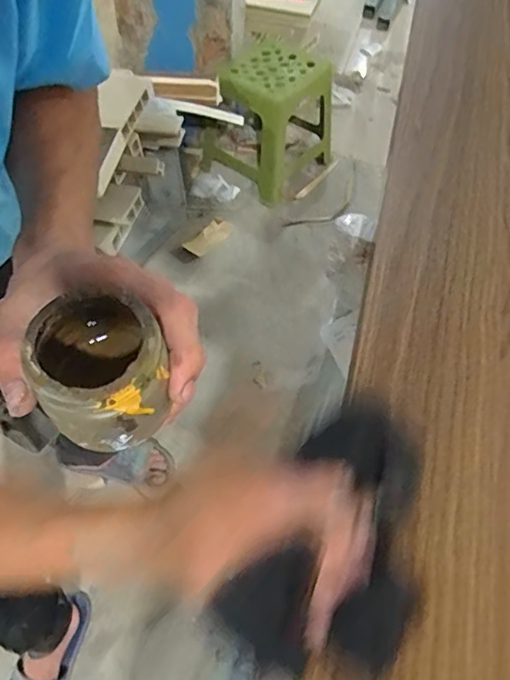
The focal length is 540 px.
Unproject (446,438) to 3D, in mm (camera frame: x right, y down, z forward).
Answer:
(117, 60, 330)

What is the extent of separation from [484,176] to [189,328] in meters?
0.356

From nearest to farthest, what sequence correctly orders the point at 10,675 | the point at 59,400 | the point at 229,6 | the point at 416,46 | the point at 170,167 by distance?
the point at 59,400 < the point at 416,46 < the point at 10,675 < the point at 170,167 < the point at 229,6

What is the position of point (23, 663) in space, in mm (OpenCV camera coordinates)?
(-401, 560, 931)

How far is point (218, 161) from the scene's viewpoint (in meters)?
1.729

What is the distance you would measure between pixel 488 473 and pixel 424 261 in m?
0.166

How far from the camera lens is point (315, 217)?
1633 mm

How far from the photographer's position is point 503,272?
1.337 feet

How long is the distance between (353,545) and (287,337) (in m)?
1.176

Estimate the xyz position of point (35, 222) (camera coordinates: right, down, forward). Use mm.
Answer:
(-132, -71, 325)

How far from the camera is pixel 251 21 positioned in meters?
1.698

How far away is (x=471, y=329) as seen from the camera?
1.234 ft

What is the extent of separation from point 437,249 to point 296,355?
99.6 centimetres

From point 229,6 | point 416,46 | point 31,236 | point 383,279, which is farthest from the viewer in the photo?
point 229,6

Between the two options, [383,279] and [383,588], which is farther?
[383,279]

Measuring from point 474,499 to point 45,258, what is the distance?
0.273m

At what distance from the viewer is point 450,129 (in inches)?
20.19

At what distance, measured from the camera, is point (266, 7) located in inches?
66.10

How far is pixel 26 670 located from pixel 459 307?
96.4 cm

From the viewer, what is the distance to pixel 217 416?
1.256 m

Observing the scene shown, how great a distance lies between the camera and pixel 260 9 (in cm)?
168.8

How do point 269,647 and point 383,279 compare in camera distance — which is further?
point 383,279
